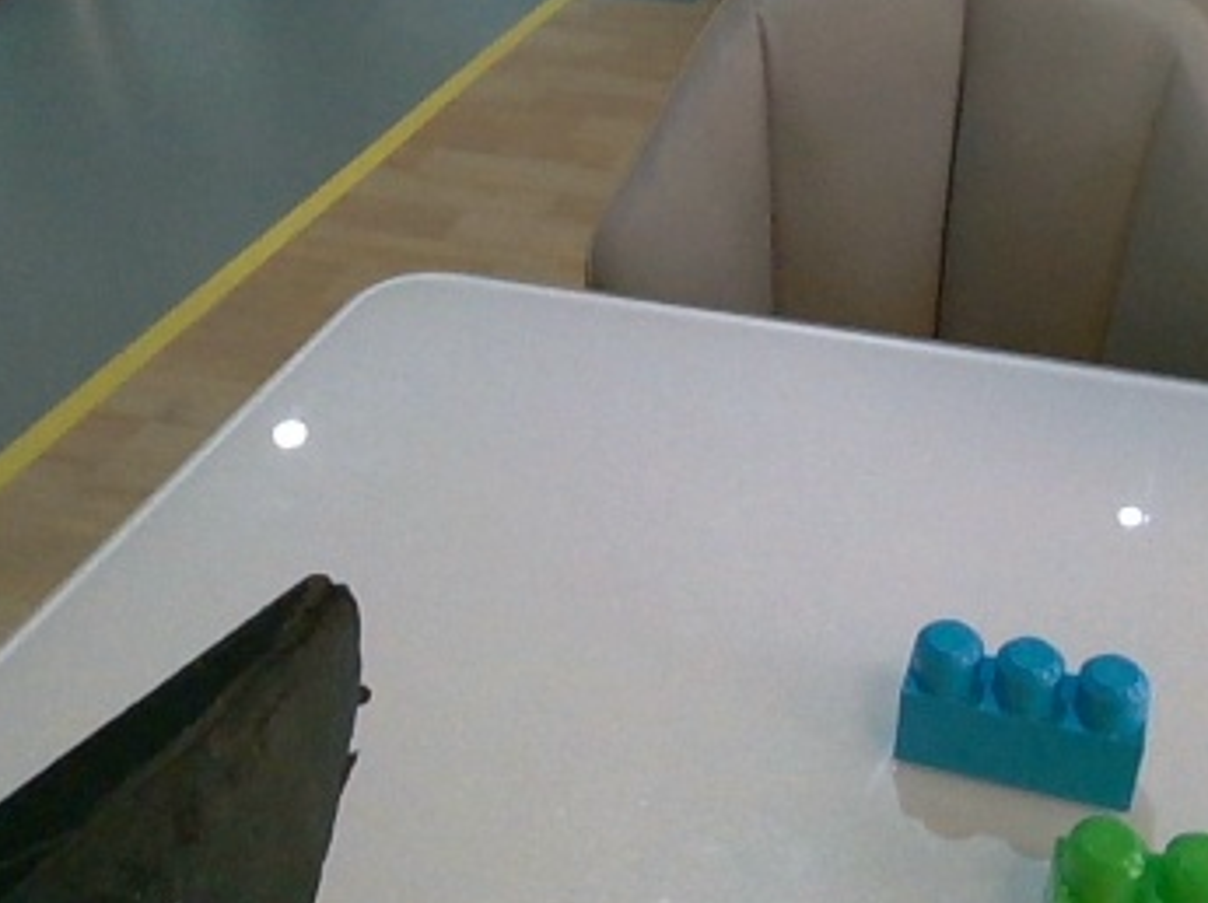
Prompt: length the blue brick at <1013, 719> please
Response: about 9.4 cm

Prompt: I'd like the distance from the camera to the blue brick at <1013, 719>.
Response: about 53.9 cm

